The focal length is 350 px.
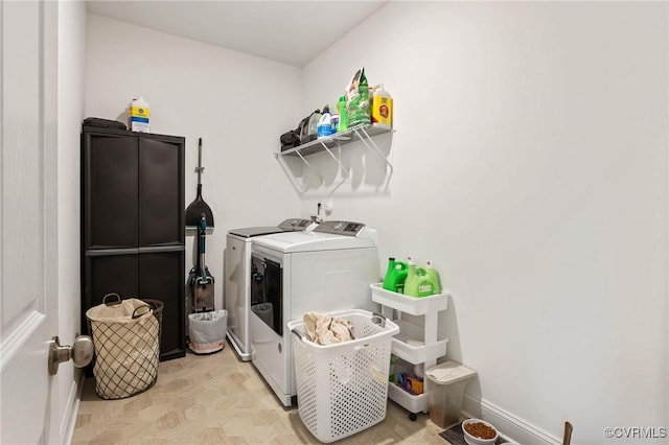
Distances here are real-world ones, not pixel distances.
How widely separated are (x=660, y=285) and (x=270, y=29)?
291 centimetres

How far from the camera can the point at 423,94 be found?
2123 millimetres

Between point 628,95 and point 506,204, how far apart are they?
2.01 feet

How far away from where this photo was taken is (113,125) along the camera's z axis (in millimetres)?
2373

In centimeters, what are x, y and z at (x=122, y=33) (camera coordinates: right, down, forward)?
(-167, -149, 274)

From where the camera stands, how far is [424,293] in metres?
1.92

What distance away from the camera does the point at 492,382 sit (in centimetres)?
176

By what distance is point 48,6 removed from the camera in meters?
0.62

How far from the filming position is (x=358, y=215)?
107 inches

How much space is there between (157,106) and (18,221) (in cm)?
283

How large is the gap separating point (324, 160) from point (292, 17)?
3.79ft

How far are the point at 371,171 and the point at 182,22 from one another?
1904 millimetres

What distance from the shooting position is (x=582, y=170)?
141 cm

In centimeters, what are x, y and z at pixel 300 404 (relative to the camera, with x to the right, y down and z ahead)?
(-18, 96, 182)

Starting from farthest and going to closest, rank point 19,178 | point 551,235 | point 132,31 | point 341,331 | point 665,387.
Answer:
point 132,31 → point 341,331 → point 551,235 → point 665,387 → point 19,178

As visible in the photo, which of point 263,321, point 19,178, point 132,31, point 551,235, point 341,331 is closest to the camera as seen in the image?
point 19,178

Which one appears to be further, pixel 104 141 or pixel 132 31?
pixel 132 31

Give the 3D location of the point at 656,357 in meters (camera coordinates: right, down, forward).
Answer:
(1.14, 0.48, 1.23)

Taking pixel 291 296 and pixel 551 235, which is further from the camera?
pixel 291 296

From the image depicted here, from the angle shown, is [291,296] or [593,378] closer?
[593,378]

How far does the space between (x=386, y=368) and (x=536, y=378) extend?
695 mm

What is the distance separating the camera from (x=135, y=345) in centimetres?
206

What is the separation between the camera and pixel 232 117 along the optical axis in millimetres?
3219
